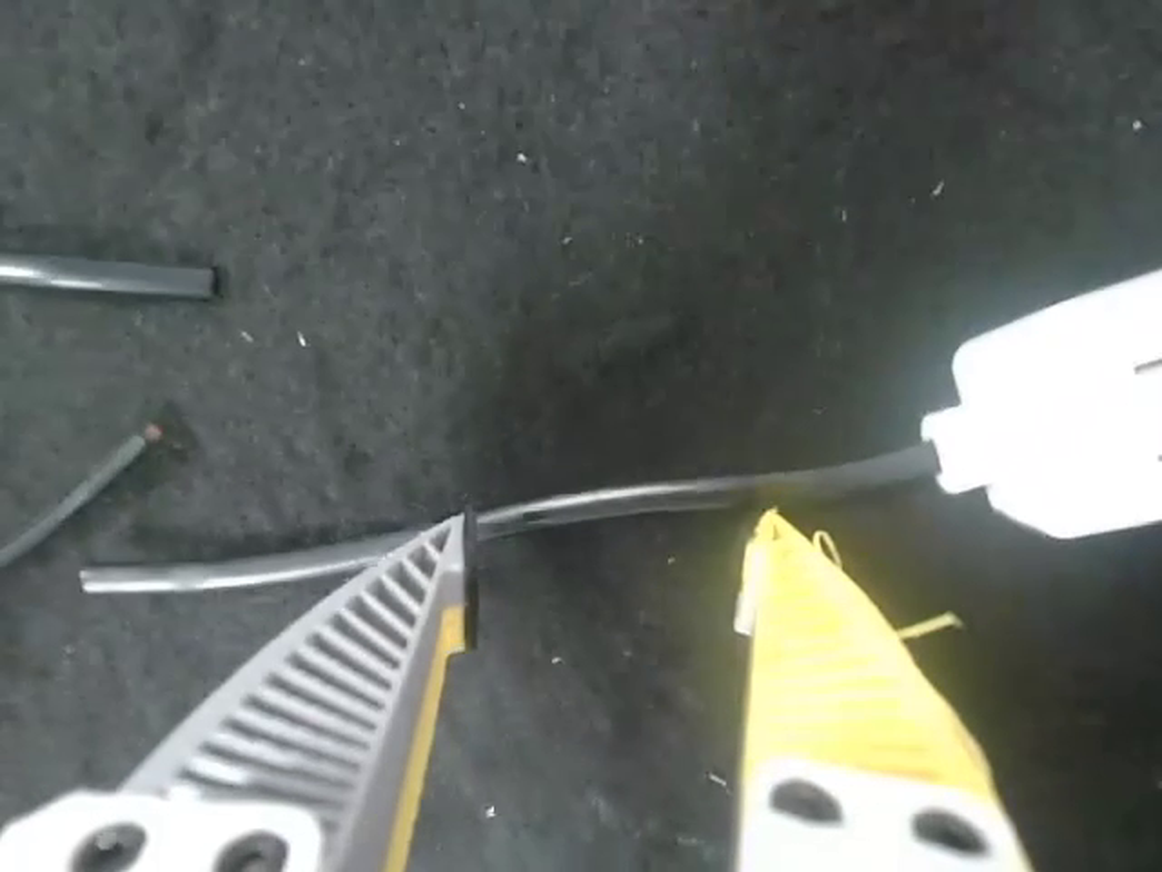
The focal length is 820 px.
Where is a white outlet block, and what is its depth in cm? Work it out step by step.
Pixel: (1063, 427)
Edges: (1041, 309), (1041, 531)
Span in the image = 531 - 309 = 222 px
Physical span: about 3.0 cm
Distance from the camera = focal length * physical span / span in the image = 820 * 3.0 / 222 = 11.1 cm
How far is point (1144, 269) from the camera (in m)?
0.124
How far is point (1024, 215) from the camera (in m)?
0.125
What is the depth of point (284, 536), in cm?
13.7
